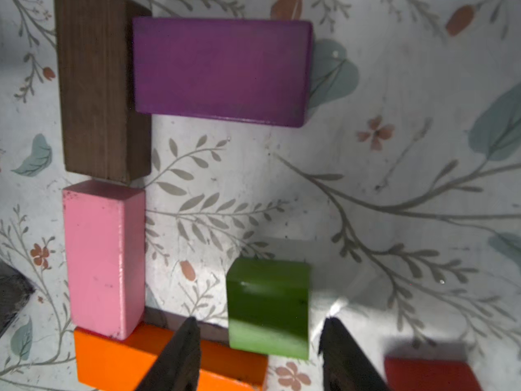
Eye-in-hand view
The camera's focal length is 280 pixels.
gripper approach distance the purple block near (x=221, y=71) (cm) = 2.9
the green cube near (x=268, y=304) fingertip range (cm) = 0.8
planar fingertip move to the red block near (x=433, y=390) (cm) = 5.7 to the right and 1.6 down
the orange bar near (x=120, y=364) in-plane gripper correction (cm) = 6.5 to the left and 3.9 down
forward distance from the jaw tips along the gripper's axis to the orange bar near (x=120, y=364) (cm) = 1.3
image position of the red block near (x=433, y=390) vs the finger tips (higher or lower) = lower
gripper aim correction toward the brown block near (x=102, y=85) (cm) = 5.8 to the left and 7.0 up
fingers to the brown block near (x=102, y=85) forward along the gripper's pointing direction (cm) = 3.8
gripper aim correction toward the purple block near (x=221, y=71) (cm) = 1.4 to the left and 7.6 up
